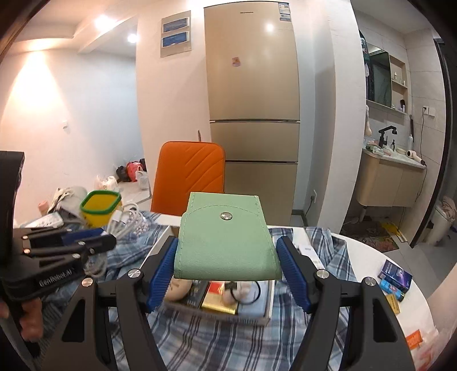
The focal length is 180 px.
- I need the width of the green pouch. In mm, please.
- 68 mm
- Which has more distance from the camera: the green pouch or the cardboard box @ (172, 231)?
- the cardboard box
- Judging from the image, how far is the cardboard box @ (172, 231) from the green pouch @ (224, 242)? In mm, please.
- 311 mm
